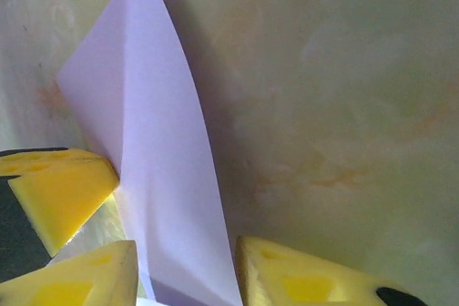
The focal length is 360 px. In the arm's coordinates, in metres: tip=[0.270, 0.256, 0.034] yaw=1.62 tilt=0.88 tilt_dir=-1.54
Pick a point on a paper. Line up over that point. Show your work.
Paper: pixel (127, 85)
Spot straight below the gripper: (240, 218)
Offset right in the picture ≈ -0.052 m
Offset up in the picture ≈ 0.030 m
Picture right, in the arm's axes = (cos(yaw), sin(yaw)) = (cos(1.62), sin(1.62)) = (-0.049, 0.999)
Picture up, in the arm's axes = (-sin(yaw), cos(yaw)) = (-0.999, -0.049)
Move = offset right × picture right + offset up × picture up = -0.052 × (-0.049, 0.999) + 0.030 × (-0.999, -0.049) = (-0.027, -0.053) m
New position = tip + move = (0.270, 0.256) + (-0.027, -0.053) = (0.243, 0.203) m
Distance to move = √((-0.027)² + (-0.053)²) = 0.059 m
Already lined up (within 0.02 m)? 0.059 ≥ 0.02, so no
